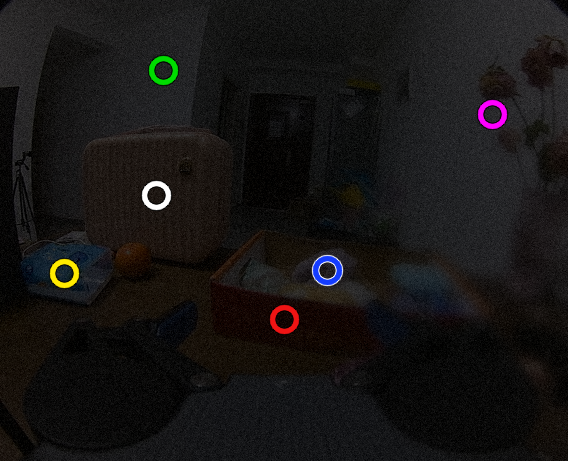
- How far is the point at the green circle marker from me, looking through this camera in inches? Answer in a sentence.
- In this image, the depth of the point at the green circle marker is roughly 89.1 inches.
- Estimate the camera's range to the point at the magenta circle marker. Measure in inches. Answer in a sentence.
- The point at the magenta circle marker appears at a camera distance of 29.9 inches.
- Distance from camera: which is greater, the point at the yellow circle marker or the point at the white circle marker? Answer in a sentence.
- Comparing the point at the yellow circle marker with the point at the white circle marker, the object at greater depth is the point at the white circle marker.
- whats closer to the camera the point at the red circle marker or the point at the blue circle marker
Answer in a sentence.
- Of the point at the red circle marker and the point at the blue circle marker, nearest the camera position is the point at the red circle marker.
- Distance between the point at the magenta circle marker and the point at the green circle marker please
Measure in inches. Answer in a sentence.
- The vector from the point at the magenta circle marker to the point at the green circle marker has a length of 116.4 inches.
